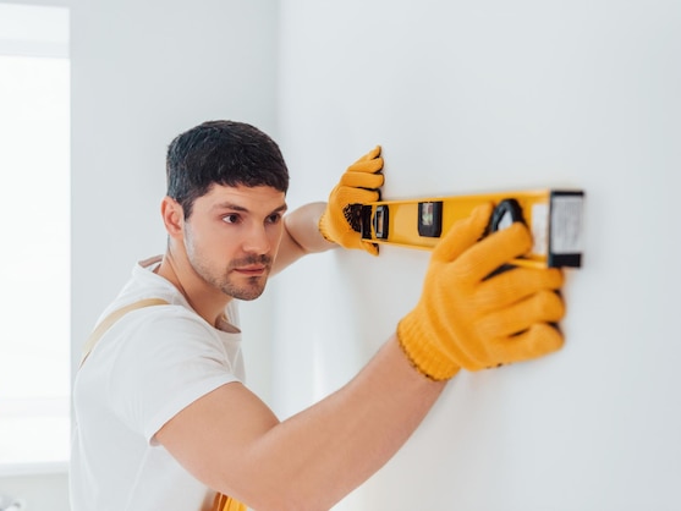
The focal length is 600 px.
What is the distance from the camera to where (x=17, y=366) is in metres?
2.91

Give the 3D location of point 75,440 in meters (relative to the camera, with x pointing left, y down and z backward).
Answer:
(0.60, 0.42, -1.35)

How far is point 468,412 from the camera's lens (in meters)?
0.80

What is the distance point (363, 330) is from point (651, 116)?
0.83 m

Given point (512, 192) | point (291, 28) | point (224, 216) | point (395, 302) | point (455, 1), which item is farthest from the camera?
point (291, 28)

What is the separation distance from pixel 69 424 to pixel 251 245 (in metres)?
2.03

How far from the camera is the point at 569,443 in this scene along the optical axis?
23.7 inches

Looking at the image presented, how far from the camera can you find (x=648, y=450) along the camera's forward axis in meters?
0.50

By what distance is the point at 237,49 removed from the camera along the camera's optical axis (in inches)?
96.1

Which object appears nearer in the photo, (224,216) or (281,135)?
(224,216)

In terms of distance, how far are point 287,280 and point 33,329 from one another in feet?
4.96

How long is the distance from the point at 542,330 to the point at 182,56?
216 cm

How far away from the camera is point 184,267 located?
4.45ft

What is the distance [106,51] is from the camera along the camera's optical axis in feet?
7.65

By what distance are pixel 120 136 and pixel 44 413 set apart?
1484mm

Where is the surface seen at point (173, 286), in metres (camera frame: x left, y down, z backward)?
(0.36, 0.07, -1.29)

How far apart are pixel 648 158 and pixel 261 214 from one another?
2.94ft

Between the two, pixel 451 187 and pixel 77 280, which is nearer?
pixel 451 187

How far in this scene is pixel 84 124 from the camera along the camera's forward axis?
234 cm

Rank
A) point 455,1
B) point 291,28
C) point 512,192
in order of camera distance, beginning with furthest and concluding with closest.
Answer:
point 291,28, point 455,1, point 512,192

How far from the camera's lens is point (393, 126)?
1.09 metres

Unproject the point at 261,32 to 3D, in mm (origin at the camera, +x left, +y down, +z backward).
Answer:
(326, -917, -2455)
